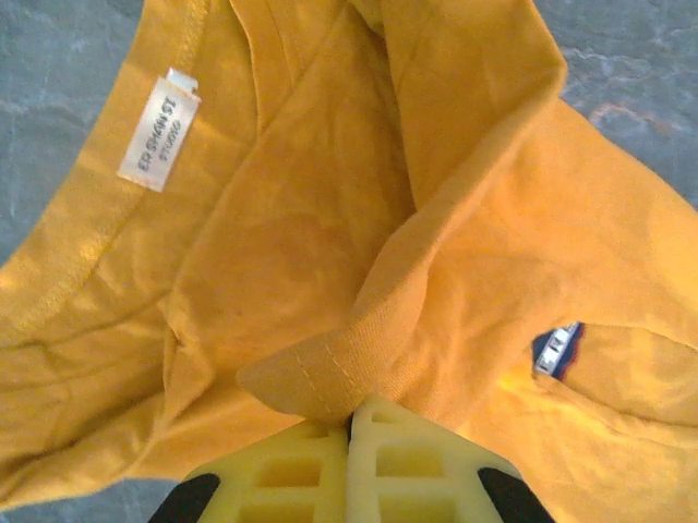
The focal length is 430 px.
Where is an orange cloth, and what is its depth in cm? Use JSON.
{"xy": [388, 207], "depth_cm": 21.1}
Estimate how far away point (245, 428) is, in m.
0.194
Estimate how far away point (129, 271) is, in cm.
17.4
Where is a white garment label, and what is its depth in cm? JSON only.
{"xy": [172, 102], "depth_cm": 16.6}
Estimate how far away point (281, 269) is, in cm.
19.7
